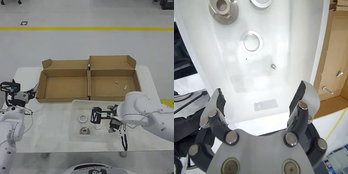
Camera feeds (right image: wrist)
- For the spot at (236, 39) and the long silver bolt at (327, 90), which is farther from the camera?
= long silver bolt at (327, 90)
- For the flanged steel hub at (223, 10) and the white tray at (292, 41), which is farther from the camera?
= white tray
- For the short silver bolt at (339, 73) and the short silver stud at (273, 66), which is farther from the camera?
= short silver bolt
- For the spot at (223, 3) and the spot at (336, 17), which is farther from the camera?
= spot at (336, 17)
